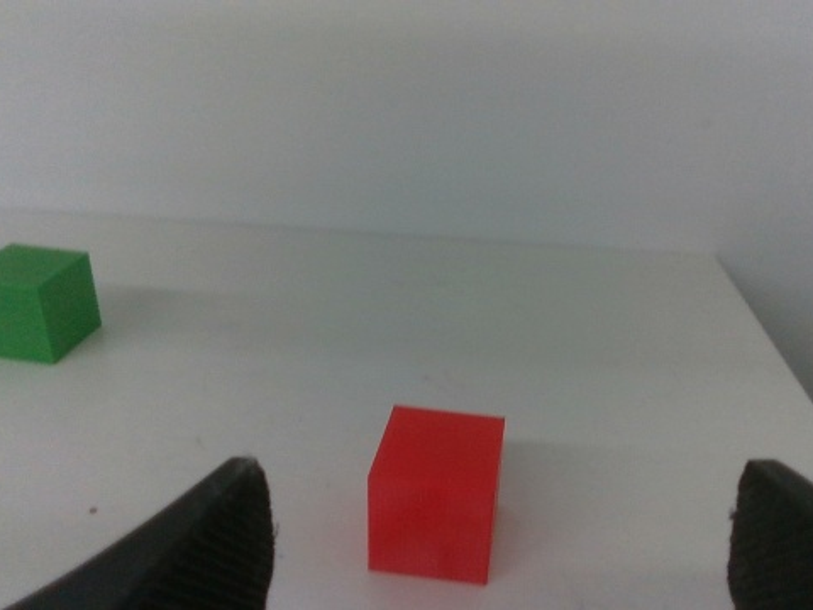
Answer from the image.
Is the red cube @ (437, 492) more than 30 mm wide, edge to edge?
yes

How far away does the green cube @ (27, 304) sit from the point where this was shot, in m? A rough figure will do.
0.43 m

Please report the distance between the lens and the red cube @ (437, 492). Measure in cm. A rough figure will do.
30 cm

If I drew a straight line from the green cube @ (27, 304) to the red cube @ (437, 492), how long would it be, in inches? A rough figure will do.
11 in

